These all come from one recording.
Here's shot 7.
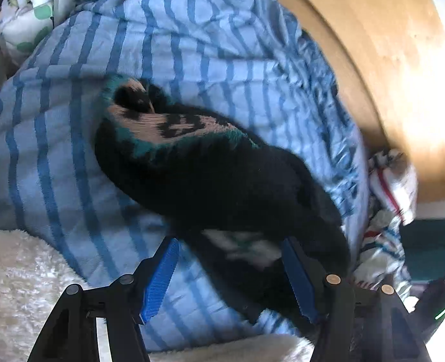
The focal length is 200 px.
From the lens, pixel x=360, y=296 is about 0.059 meters away.
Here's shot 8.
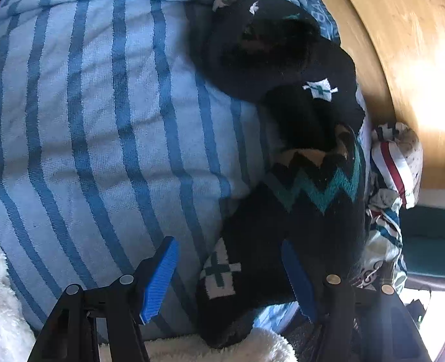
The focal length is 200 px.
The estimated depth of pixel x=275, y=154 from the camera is 0.233 meters.
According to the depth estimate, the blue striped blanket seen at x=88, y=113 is 0.113 meters from the camera.
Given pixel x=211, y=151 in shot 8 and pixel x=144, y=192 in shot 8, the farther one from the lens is pixel x=211, y=151 in shot 8.
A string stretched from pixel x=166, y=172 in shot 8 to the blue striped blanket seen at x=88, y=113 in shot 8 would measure 0.080 meters.
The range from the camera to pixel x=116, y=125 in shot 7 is 0.146 meters.
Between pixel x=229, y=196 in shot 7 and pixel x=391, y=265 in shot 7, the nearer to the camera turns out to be pixel x=229, y=196 in shot 7.
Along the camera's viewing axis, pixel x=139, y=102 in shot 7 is 0.164 meters out.
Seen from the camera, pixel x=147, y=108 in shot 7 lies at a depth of 0.171 meters.
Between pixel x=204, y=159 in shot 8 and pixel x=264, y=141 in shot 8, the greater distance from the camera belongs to pixel x=264, y=141 in shot 8.
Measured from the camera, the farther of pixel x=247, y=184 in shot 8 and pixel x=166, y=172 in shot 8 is pixel x=247, y=184 in shot 8.
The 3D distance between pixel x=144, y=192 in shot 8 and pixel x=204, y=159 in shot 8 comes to 0.063 meters.
